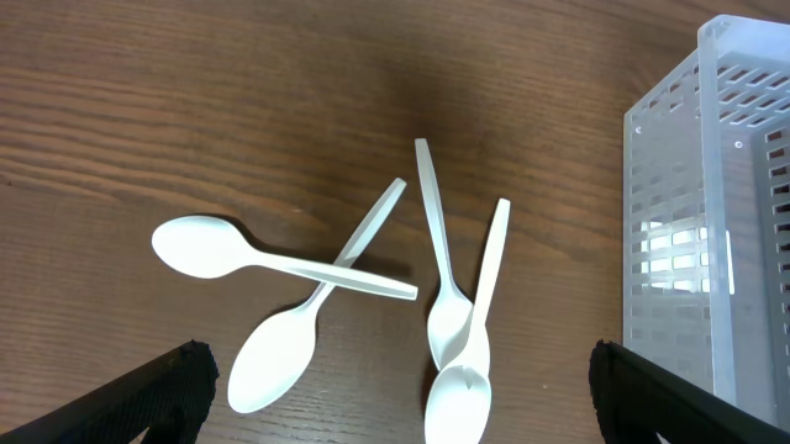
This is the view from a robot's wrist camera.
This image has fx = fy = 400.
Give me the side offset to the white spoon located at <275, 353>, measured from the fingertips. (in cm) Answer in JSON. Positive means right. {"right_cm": -7.0}
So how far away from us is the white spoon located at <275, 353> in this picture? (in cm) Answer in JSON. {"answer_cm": 23.2}
